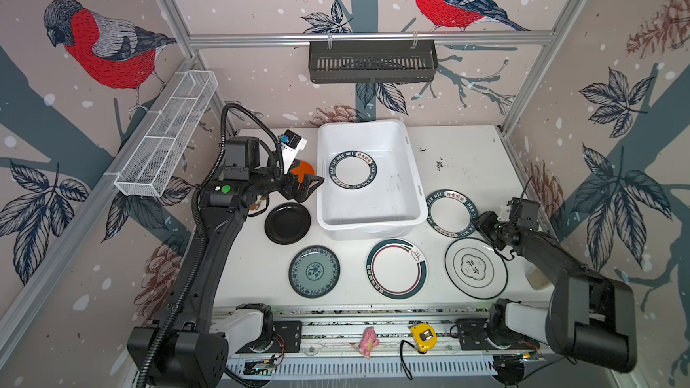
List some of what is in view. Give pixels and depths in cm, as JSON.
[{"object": "white plate black flower outline", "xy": [473, 265], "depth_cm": 86.3}, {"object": "pink toy figure", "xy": [369, 341], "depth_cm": 71.8}, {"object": "yellow tape measure", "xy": [425, 337], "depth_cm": 72.9}, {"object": "aluminium horizontal frame bar", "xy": [477, 35], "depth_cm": 92.3}, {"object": "white wire mesh shelf", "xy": [145, 171], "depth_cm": 71.2}, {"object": "white plate green red rim", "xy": [397, 268], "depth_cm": 85.9}]
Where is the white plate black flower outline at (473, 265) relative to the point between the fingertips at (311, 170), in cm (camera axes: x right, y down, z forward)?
46.8, 29.3, 12.4
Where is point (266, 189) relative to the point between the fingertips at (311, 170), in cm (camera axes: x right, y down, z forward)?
-7.7, 3.4, -12.4
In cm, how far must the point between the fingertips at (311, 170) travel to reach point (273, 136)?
15.7
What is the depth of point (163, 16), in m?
0.86
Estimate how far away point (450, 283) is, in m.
0.83
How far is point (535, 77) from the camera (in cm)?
105.1
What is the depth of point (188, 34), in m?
0.93
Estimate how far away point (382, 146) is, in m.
1.16
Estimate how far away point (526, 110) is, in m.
1.15
